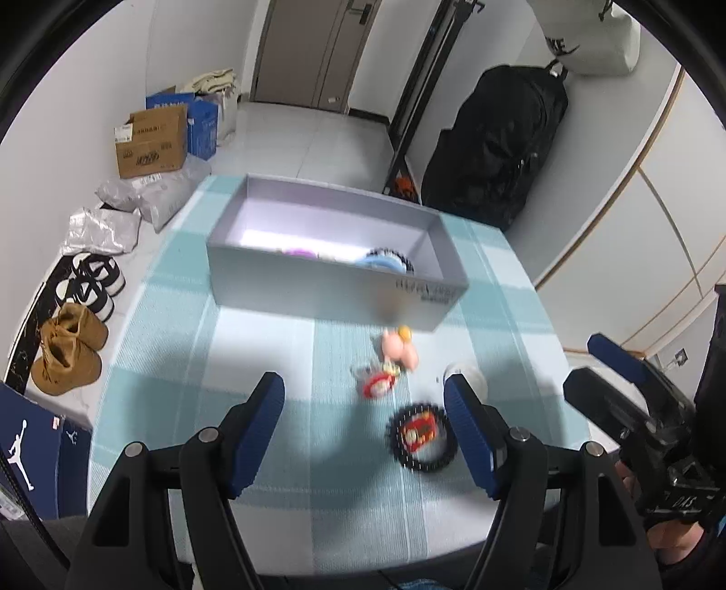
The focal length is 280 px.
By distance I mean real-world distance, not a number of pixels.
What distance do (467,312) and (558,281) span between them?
1.226ft

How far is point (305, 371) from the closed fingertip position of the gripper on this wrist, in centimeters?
6.6

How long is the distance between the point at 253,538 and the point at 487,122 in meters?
0.643

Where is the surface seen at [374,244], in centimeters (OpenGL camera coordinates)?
(1.2, 6.4, -27.1)

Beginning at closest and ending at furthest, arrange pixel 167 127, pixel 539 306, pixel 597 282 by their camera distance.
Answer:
pixel 539 306
pixel 597 282
pixel 167 127

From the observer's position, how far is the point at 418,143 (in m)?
1.192

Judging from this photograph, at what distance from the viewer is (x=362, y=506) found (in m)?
0.137

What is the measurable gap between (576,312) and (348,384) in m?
0.681

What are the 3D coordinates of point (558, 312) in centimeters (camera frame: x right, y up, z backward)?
(47.9, -0.6, -56.1)

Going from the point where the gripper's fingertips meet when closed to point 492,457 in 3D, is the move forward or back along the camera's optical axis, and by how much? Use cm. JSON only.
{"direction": "back", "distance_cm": 6.6}

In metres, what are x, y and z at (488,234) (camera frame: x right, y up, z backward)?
(0.188, 0.112, -0.378)

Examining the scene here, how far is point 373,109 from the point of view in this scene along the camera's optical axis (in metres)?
1.940

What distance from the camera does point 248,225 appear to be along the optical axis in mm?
240

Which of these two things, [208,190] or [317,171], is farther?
[317,171]

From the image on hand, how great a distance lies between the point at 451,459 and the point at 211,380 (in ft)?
0.557

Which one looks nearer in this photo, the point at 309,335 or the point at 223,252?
the point at 223,252

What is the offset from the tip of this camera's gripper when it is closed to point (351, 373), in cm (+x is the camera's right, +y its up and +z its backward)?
(-0.7, -1.0, -6.2)

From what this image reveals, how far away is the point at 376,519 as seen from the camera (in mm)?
133

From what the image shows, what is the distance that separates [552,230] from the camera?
16.93 inches

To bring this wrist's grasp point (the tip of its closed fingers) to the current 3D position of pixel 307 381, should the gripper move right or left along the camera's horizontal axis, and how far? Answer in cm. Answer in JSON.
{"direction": "left", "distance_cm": 3.6}

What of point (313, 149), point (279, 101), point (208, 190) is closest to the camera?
point (208, 190)

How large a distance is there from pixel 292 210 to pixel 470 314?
0.195 metres

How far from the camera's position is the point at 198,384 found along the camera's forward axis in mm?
154

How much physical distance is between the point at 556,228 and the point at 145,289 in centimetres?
60.8

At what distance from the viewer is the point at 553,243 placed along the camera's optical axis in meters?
0.429

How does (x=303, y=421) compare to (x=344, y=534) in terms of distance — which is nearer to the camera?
(x=344, y=534)

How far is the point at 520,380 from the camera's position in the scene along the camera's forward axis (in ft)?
0.749
